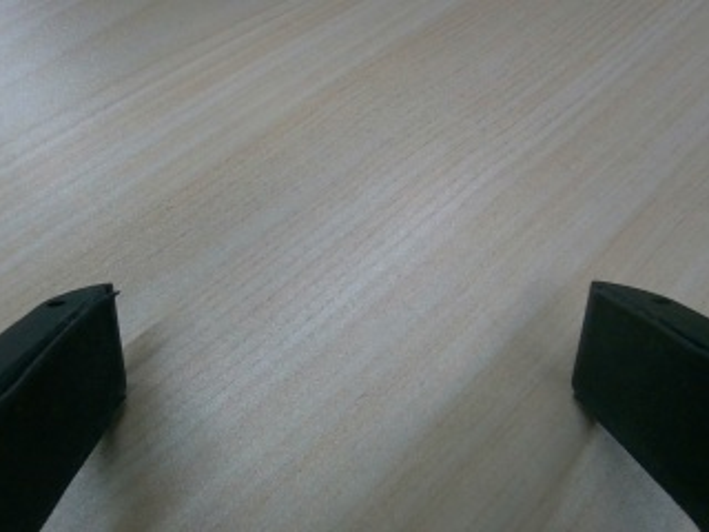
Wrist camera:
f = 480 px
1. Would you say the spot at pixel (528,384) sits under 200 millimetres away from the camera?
yes
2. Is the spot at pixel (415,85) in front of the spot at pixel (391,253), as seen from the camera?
no
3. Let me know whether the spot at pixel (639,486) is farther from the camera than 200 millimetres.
no
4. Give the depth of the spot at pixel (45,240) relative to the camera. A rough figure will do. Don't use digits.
one hundred eight millimetres
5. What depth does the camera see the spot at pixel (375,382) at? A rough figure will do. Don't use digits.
one hundred one millimetres
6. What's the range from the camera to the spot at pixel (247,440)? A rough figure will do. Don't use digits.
ninety-three millimetres
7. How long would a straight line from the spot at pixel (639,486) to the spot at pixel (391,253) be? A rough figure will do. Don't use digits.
sixty-seven millimetres
